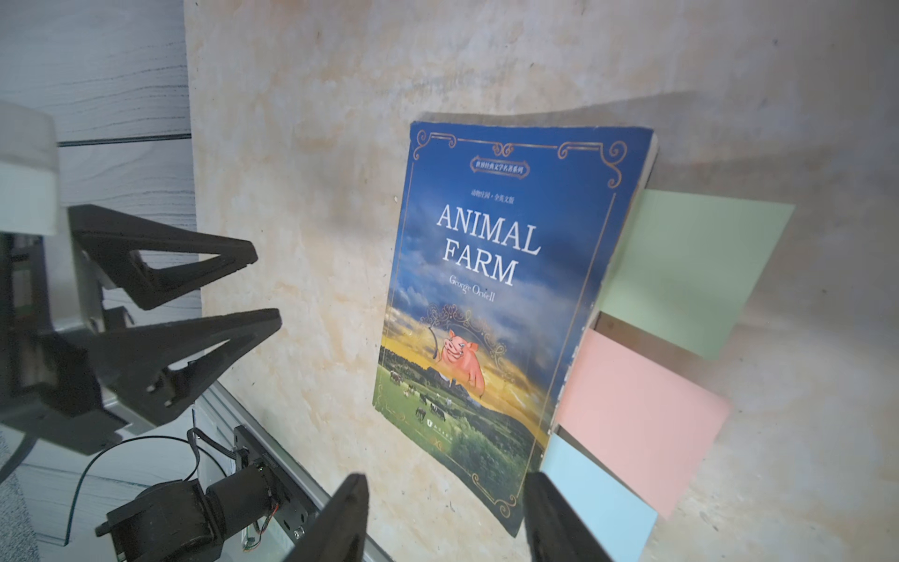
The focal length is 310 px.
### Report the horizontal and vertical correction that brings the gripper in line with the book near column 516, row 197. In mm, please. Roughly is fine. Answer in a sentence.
Jog 35mm to the right and 57mm up.

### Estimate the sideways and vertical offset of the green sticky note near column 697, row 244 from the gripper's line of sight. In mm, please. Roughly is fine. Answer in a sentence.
Shift 98mm to the right and 49mm up.

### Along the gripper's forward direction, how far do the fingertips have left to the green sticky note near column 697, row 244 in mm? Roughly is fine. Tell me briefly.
57mm more.

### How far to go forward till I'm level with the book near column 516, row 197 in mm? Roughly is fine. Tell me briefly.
105mm along the approach axis.

